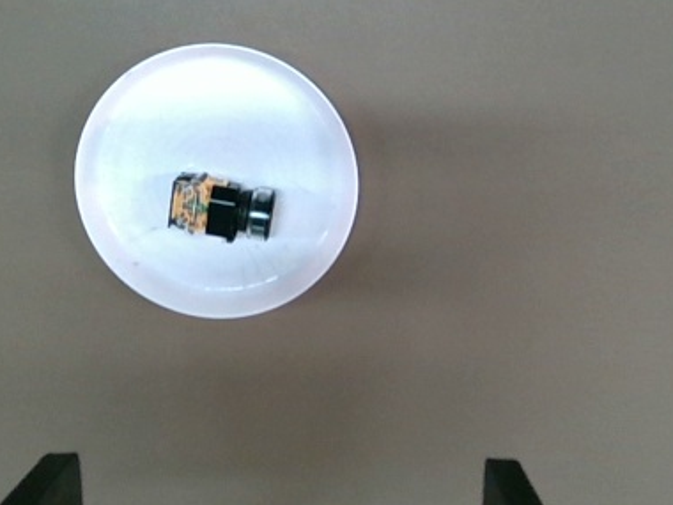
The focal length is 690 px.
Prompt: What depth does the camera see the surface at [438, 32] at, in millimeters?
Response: around 444 millimeters

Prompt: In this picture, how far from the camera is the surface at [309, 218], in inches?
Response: around 18.7 inches

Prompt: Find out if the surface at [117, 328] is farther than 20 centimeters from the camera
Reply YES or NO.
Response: YES

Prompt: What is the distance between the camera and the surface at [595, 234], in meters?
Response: around 0.494 meters

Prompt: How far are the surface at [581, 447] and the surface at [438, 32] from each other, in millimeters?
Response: around 341 millimeters

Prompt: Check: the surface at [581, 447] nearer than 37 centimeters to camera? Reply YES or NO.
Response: NO

